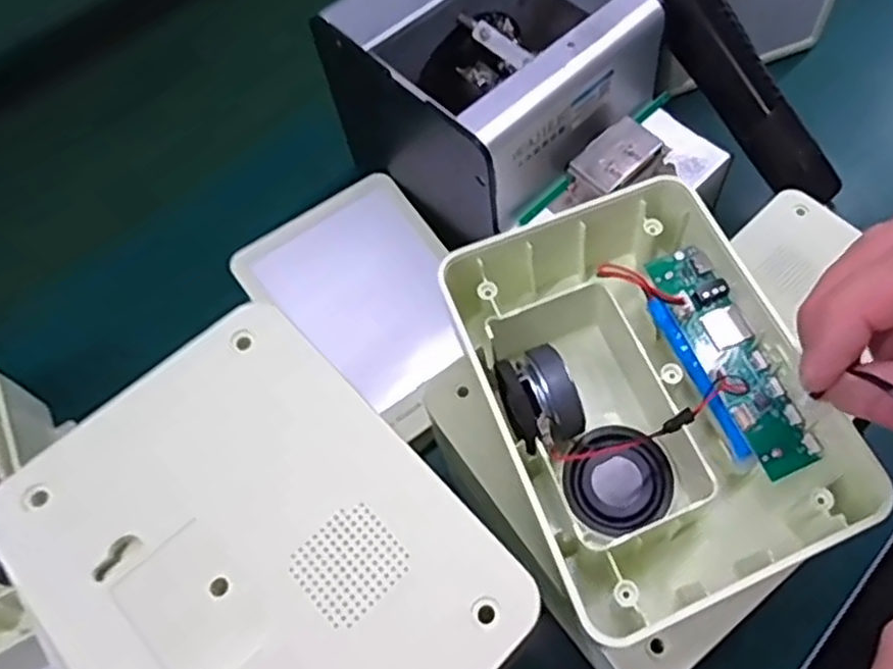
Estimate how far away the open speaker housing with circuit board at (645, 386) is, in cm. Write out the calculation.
Endpoints: (504, 235), (748, 594)
True size ≈ 16.0 cm
Size in the image = sqrt((748 - 504)^2 + (594 - 235)^2) = 434 px
Focal length ≈ 730 px
Distance from the camera = focal length * true size / size in the image = 730 * 16.0 / 434 = 26.9 cm
